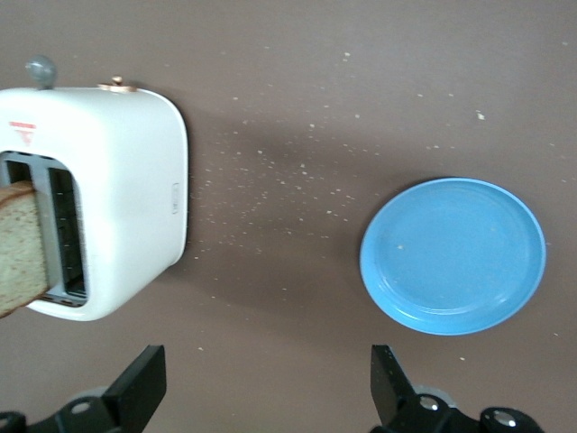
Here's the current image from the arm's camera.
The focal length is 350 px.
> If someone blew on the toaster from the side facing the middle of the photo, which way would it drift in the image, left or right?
Left.
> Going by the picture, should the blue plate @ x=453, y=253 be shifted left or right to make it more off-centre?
Right.
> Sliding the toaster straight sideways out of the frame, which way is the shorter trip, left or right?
Left.
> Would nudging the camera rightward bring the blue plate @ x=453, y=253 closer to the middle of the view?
Yes.
